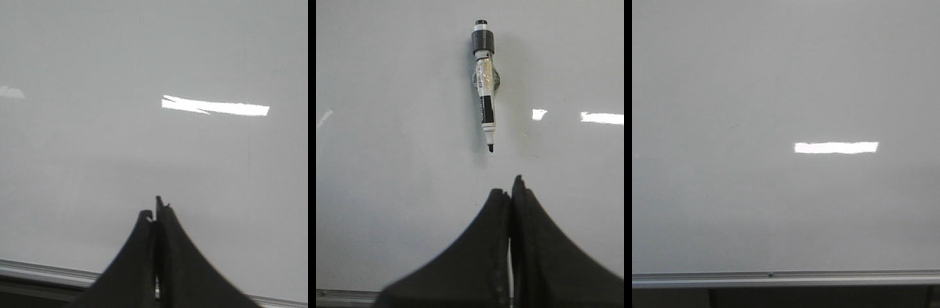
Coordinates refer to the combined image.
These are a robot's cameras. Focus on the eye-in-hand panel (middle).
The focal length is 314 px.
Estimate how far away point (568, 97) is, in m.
0.355
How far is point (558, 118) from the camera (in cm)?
35.5
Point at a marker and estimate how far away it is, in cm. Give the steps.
Location: (485, 83)
Edge pixels: (477, 21), (494, 130)
Size in pixels = sqrt((494 - 477)^2 + (130 - 21)^2) = 110 px
Real size: about 11.5 cm
Distance from the camera = focal length * real size / size in pixels = 314 * 11.5 / 110 = 32.8 cm
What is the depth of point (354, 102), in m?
0.351
